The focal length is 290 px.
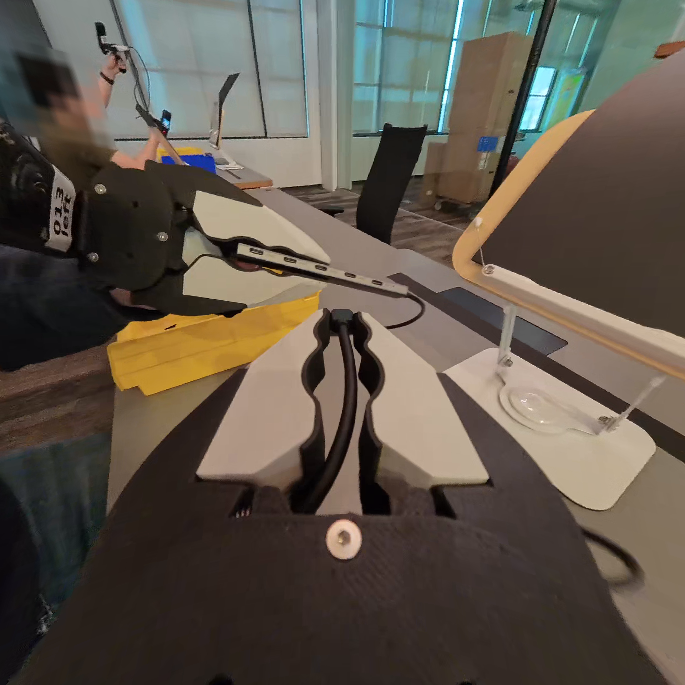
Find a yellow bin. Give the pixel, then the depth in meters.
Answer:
(207, 352), 0.410 meters

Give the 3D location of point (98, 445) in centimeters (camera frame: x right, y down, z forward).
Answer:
(-31.4, 13.2, 37.0)

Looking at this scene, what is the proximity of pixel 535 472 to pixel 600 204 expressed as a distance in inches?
13.99

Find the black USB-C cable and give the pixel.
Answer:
[346, 374]

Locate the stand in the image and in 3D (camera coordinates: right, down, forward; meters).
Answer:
(593, 467), at (0.281, 0.140, 0.322)

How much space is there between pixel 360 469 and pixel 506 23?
277.16 inches

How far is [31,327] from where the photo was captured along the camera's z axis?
0.246m

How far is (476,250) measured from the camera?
0.362 meters

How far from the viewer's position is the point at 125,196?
0.172m

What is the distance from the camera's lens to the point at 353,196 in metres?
4.738

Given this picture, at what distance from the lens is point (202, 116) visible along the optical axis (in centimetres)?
404.5

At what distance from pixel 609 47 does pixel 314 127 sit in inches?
159.78

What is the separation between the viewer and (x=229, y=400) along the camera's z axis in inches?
3.24

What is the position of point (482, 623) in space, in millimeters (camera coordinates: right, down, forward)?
(20, 40, 41)

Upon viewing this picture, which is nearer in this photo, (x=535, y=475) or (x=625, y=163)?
(x=535, y=475)

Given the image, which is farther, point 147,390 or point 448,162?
point 448,162

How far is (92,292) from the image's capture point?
0.766ft

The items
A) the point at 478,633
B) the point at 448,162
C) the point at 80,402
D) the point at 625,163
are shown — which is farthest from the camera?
the point at 448,162

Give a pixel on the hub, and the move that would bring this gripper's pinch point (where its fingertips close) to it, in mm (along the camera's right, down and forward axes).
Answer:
[322,268], offset (-14, -35, 41)

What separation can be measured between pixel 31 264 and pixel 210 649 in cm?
31.2

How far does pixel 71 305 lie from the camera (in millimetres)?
237
